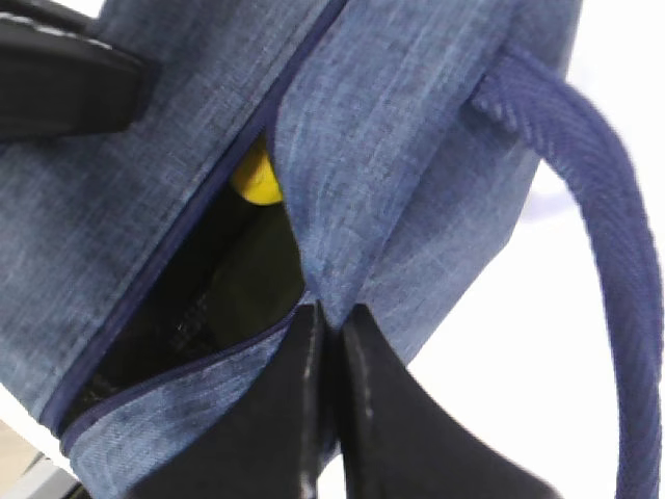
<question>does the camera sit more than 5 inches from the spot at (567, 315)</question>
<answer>yes</answer>
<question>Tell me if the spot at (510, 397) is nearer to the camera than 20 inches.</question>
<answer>yes</answer>
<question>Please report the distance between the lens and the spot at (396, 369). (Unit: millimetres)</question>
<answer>~87 millimetres</answer>
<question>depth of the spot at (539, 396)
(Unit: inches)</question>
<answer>~12.1 inches</answer>
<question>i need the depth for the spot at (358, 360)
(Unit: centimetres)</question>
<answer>~9.0 centimetres</answer>
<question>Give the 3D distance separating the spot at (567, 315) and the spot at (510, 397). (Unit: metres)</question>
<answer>~0.060 metres</answer>
